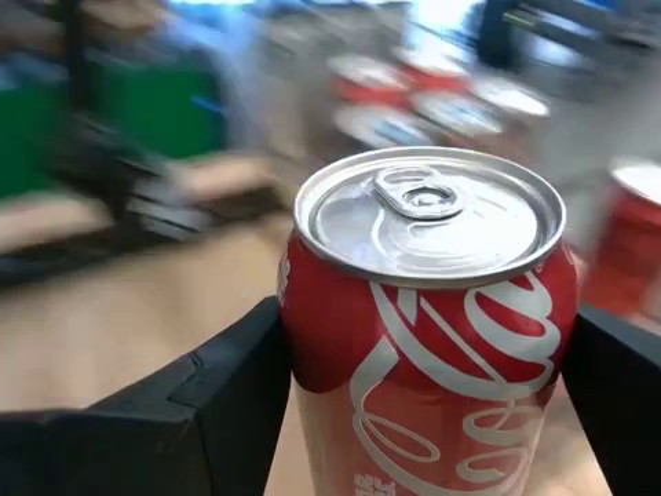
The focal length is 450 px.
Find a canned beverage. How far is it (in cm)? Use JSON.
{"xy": [424, 317], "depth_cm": 7.7}
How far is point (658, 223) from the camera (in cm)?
27.1
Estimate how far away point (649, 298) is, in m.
0.297
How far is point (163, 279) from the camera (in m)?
0.559
